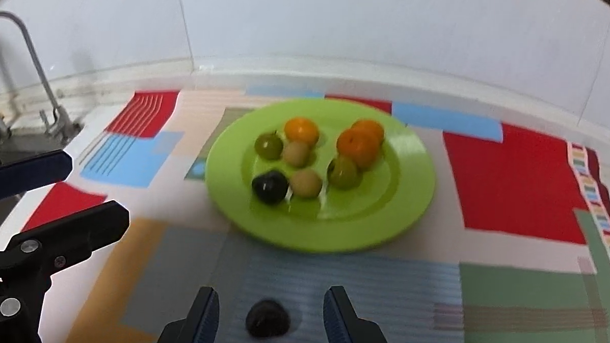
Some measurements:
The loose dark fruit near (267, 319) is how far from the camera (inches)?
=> 7.3 in.
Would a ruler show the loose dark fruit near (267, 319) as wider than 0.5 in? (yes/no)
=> Yes.
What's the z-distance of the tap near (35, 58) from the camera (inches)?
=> 12.8 in.
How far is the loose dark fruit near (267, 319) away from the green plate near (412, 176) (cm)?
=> 18.5 cm.
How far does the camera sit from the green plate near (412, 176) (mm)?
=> 268 mm.
